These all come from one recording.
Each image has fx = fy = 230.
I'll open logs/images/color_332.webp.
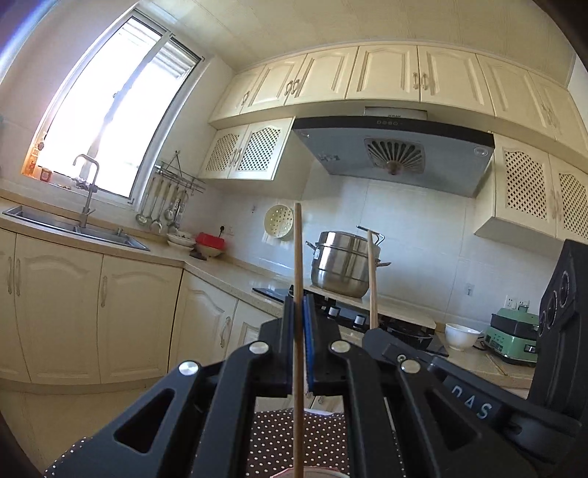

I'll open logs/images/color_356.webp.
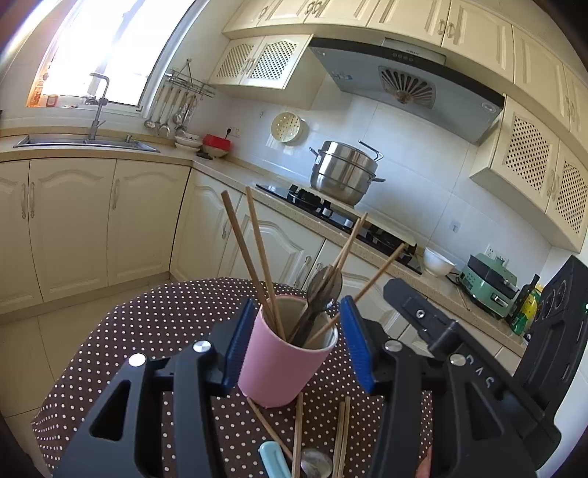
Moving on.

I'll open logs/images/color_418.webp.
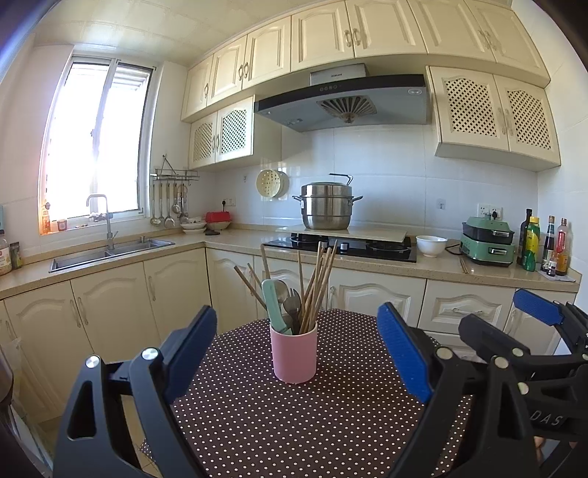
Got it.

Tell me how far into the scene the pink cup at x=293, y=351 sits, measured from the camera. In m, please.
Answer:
0.341 m
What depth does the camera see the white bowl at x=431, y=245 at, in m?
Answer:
0.855 m
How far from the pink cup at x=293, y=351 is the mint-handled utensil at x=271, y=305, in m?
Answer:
0.086 m
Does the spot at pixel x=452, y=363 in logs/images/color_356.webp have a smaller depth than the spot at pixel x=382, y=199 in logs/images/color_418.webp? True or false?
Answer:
true
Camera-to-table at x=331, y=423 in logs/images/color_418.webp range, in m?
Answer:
0.258 m
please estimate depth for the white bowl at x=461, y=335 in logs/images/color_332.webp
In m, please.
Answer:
0.583 m
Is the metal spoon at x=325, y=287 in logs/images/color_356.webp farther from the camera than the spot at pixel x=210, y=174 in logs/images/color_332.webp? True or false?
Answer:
false
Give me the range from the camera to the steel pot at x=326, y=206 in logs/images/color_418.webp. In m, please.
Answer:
1.124 m
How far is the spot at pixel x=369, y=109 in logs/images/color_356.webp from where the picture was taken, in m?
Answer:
1.139 m
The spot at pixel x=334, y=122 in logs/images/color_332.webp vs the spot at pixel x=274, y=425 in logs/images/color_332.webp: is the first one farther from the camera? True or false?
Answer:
true
